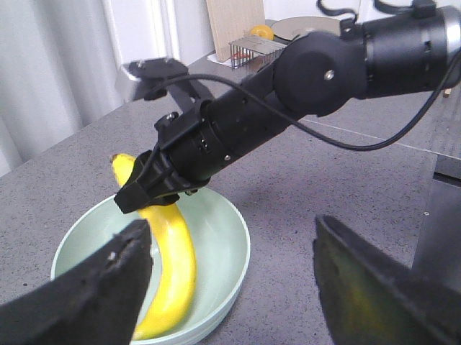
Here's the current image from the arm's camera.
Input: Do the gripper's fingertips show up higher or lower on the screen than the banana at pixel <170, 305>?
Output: In the photo, the gripper's fingertips appear higher than the banana at pixel <170, 305>.
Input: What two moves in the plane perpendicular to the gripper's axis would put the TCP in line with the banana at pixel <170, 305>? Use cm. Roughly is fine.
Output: Shift 6 centimeters to the left and 18 centimeters down.
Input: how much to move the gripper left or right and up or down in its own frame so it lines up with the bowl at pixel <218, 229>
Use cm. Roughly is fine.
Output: The alignment correction needed for the bowl at pixel <218, 229> in the gripper frame is 1 centimeter to the left and 16 centimeters down.
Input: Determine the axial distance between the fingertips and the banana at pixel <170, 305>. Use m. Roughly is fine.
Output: Close to 0.18 meters.
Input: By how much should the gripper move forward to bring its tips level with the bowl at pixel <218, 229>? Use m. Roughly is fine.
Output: Roughly 0.28 meters ahead of the tips.
